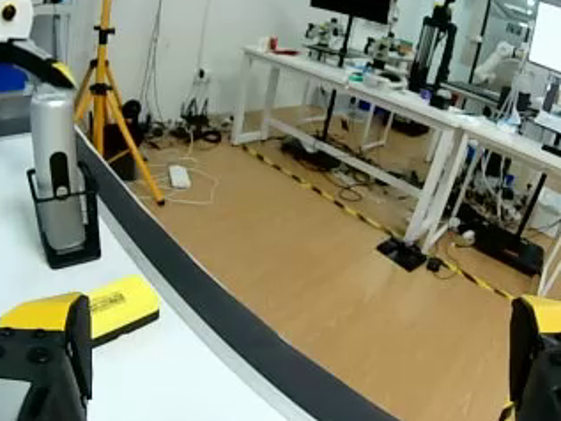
range to the probe near x=50, y=144: 0.34 m.
point x=117, y=99 z distance from camera: 2.02 m.
Euclidean point x=537, y=259–the probe near x=50, y=144: 2.40 m.
point-to-point distance point x=257, y=358–point x=117, y=99: 2.07 m.
farther from viewpoint point x=537, y=259 vs point x=73, y=174: Point x=537, y=259.
